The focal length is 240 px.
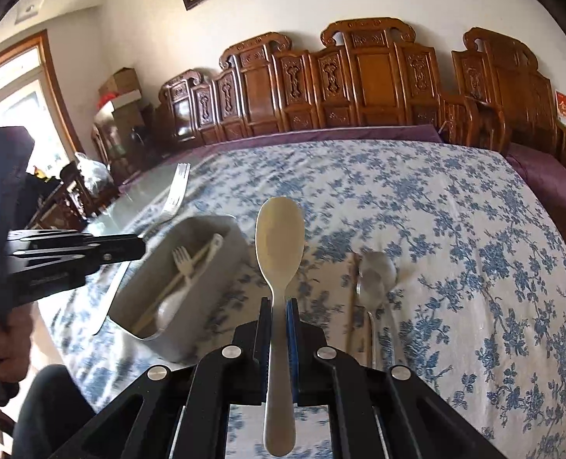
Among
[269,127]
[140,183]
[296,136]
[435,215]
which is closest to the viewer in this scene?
[435,215]

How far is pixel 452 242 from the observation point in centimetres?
26.7

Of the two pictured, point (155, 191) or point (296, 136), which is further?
point (296, 136)

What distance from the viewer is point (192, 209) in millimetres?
519

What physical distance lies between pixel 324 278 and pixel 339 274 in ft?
0.063

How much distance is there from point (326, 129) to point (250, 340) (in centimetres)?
127.1

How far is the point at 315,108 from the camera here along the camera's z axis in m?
1.225

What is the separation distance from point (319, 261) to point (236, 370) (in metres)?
0.240

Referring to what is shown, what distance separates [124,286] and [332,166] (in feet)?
1.546

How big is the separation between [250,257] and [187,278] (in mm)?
99

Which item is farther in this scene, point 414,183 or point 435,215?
point 414,183

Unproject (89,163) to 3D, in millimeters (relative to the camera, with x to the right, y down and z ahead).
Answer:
(-1664, -618, 1510)

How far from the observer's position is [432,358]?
164 millimetres

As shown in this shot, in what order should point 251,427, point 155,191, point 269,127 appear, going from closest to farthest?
1. point 251,427
2. point 155,191
3. point 269,127

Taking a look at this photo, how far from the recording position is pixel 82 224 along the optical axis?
3.362 ft

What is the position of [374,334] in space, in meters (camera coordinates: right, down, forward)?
(0.089, 0.100, 0.202)

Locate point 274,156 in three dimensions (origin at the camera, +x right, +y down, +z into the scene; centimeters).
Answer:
(-2.3, -21.0, 66.7)

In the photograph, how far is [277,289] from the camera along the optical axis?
0.135m

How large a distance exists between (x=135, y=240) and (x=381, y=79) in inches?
51.86

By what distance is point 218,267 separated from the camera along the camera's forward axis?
28.1cm

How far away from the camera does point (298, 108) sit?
4.158 ft

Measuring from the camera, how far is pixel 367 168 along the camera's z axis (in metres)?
0.481

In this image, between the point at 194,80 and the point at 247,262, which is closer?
the point at 247,262
